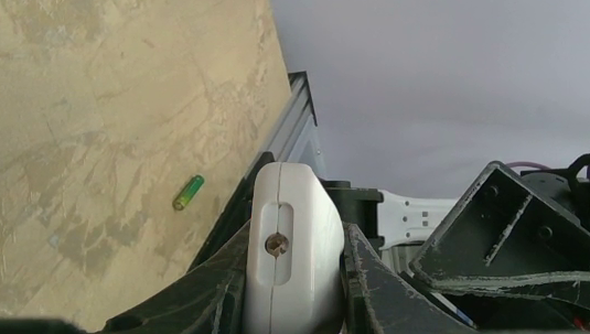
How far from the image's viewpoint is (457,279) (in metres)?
0.175

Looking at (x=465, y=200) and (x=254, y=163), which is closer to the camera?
(x=465, y=200)

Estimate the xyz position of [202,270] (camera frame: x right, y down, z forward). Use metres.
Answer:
(-0.020, 0.022, 0.104)

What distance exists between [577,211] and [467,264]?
0.155 metres

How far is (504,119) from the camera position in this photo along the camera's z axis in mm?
719

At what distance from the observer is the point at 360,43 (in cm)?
70.1

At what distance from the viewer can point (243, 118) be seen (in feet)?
1.830

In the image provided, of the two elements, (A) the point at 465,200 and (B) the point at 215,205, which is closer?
(A) the point at 465,200

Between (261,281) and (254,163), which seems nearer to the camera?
(261,281)

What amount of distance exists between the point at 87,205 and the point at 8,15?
0.126 metres

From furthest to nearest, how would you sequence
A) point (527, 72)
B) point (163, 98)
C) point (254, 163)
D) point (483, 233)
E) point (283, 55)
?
point (283, 55) > point (527, 72) > point (254, 163) > point (163, 98) > point (483, 233)

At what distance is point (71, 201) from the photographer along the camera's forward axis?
1.040 feet

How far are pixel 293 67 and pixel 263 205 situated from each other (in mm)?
665

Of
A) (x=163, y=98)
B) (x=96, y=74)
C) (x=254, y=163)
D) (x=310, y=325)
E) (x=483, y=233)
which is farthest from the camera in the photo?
(x=254, y=163)

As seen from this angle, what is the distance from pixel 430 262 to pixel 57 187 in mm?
240

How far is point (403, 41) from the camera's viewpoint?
26.82 inches

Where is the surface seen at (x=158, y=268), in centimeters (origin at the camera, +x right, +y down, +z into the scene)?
(-11.1, 8.3, 40.0)

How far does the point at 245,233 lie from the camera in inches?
5.15

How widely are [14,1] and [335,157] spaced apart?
60.7cm

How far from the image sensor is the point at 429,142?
0.773m

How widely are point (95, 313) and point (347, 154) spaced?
558 mm

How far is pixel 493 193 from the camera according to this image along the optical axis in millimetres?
217

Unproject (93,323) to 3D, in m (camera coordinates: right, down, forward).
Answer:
(-0.135, 0.105, 0.332)
